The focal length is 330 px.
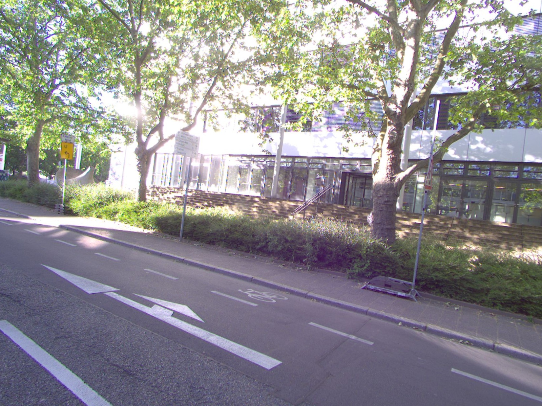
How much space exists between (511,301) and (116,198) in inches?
604

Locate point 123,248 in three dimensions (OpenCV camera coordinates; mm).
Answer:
(-4238, 1256, 9690)

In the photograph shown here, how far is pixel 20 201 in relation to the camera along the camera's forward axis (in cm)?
1866

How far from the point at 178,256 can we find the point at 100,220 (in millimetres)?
7255

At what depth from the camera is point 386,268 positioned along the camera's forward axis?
7809 millimetres

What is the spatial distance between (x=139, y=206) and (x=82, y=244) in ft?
15.0

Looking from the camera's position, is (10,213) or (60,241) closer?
(60,241)

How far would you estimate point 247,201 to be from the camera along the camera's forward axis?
20451 millimetres

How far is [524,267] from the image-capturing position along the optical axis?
7.35 m

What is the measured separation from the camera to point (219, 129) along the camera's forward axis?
53.2ft

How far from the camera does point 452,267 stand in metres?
7.40

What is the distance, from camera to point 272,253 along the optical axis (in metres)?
9.95

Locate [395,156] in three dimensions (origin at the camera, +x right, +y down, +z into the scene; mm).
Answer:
(3201, -1161, 8556)

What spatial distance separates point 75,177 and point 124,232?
31.9 ft

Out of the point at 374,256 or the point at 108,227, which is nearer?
the point at 374,256

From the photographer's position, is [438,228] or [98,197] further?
[98,197]

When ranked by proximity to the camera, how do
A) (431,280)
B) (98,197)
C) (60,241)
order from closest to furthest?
1. (431,280)
2. (60,241)
3. (98,197)

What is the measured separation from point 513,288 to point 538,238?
7795 millimetres

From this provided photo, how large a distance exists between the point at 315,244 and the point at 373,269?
158 centimetres

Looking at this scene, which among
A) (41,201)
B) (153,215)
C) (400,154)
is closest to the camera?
(400,154)

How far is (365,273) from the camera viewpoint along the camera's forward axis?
8004 mm

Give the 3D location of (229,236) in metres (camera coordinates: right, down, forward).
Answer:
(-1.31, 1.03, 10.71)

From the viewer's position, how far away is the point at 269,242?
32.0ft
